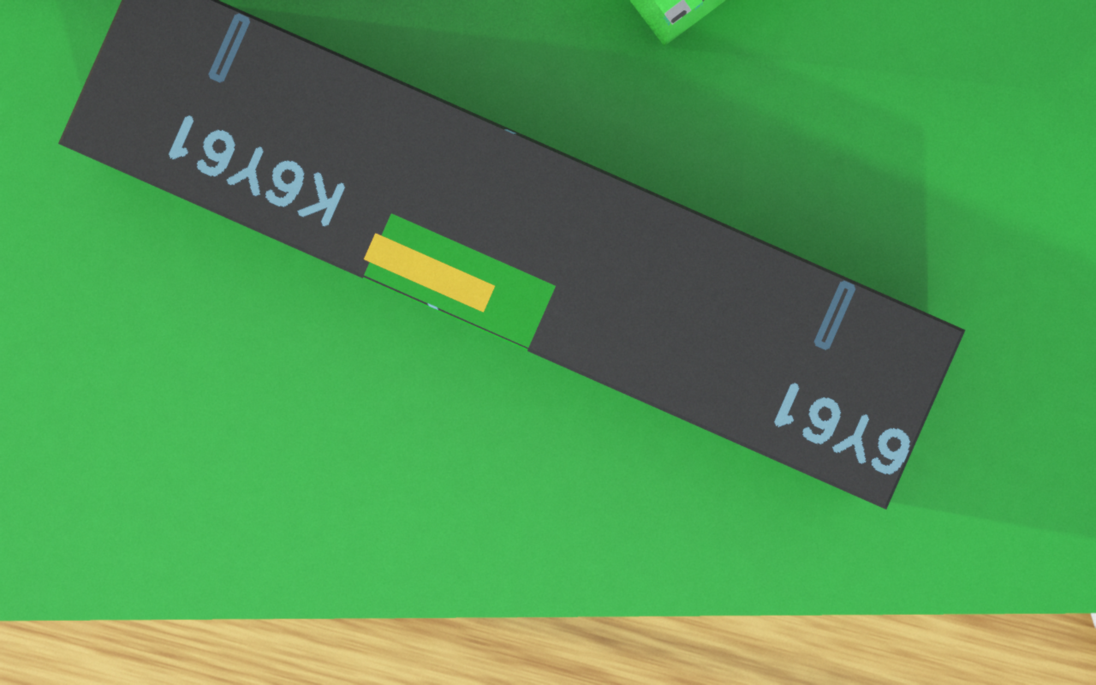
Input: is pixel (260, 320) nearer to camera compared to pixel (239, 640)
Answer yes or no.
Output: yes
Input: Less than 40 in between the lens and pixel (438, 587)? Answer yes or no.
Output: yes
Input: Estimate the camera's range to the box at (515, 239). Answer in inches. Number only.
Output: 16.1
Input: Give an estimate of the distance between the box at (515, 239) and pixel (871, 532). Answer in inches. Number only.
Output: 4.7
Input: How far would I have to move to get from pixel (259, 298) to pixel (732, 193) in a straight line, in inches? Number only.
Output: 4.7
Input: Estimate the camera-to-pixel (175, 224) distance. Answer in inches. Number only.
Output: 17.7
